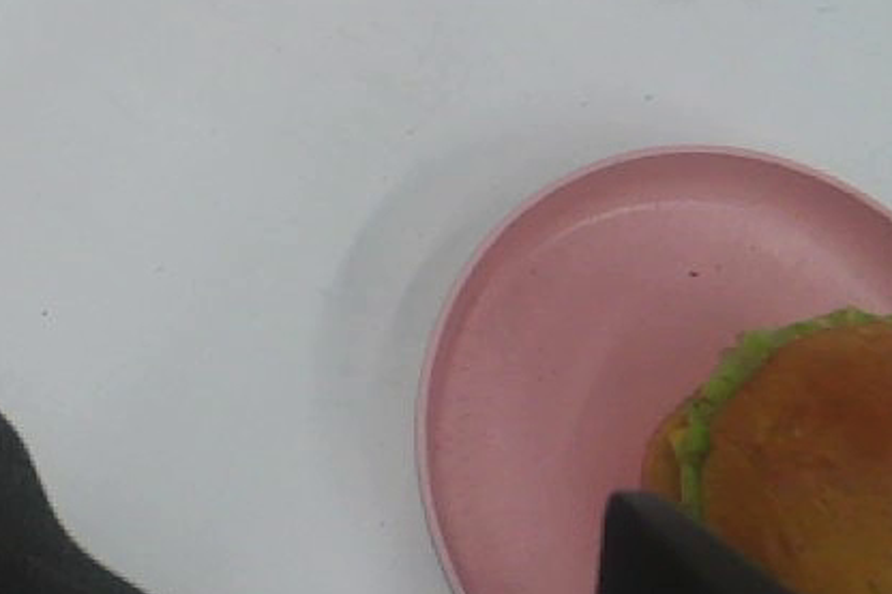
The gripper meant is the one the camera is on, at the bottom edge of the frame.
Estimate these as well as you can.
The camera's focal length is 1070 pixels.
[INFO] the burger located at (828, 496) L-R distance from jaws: 13.8 cm to the right.
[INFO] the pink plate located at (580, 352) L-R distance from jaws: 10.3 cm to the right.
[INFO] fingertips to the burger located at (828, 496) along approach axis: 13.4 cm.
